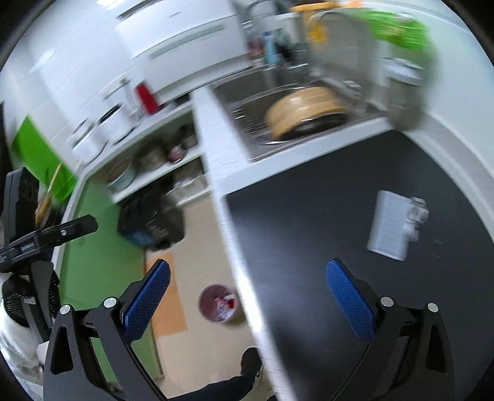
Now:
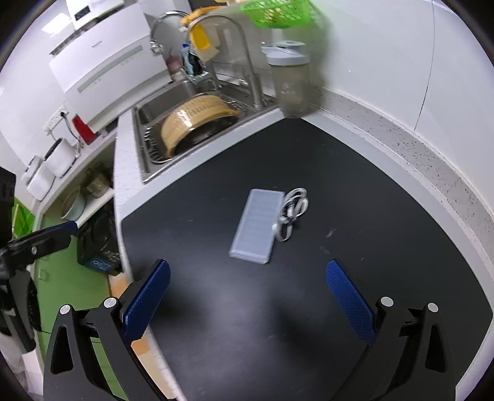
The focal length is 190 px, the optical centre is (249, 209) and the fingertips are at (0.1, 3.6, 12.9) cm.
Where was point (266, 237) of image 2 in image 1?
[396, 235]
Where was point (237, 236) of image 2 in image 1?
[373, 231]
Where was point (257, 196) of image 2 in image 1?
[387, 197]
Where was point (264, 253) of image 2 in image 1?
[394, 249]
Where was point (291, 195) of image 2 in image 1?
[413, 203]
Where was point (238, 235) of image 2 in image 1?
[373, 231]
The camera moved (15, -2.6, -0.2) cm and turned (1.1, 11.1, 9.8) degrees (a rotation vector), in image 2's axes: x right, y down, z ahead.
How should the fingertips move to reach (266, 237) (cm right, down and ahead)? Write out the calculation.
In image 1: (396, 235)
Lens distortion: too large to triangulate
Depth ≈ 24.5 cm
Right of the camera = (x - centre x) * depth / focal length = (266 - 249) * 24.5 / 190 = 2.2 cm
Down from the camera = (y - centre y) * depth / focal length = (237 - 209) * 24.5 / 190 = 3.6 cm
Offset = (right, down, depth) - fingertips = (2.2, 3.6, 24.5) - (0.1, 3.6, 12.9) = (2.1, 0.0, 11.6) cm
Between the fingers? no
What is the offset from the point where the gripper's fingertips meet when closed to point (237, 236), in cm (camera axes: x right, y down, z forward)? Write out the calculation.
In image 1: (373, 231)
Lens distortion: too large to triangulate
Depth ≈ 25.4 cm
Right of the camera = (x - centre x) * depth / focal length = (237 - 249) * 25.4 / 190 = -1.6 cm
Down from the camera = (y - centre y) * depth / focal length = (236 - 209) * 25.4 / 190 = 3.6 cm
Offset = (right, down, depth) - fingertips = (-1.6, 3.6, 25.4) - (0.1, 3.6, 12.9) = (-1.7, 0.0, 12.5) cm
Between the fingers? no
